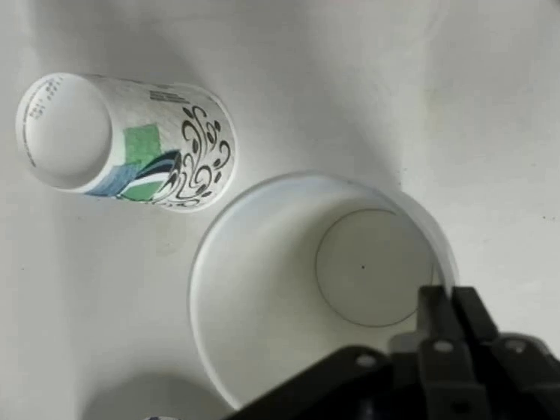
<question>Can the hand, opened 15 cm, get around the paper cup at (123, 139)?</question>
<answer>Yes.</answer>
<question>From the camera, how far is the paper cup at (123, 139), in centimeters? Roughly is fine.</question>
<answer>Depth: 28 cm.</answer>
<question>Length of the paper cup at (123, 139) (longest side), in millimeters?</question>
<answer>Maybe 128 mm.</answer>
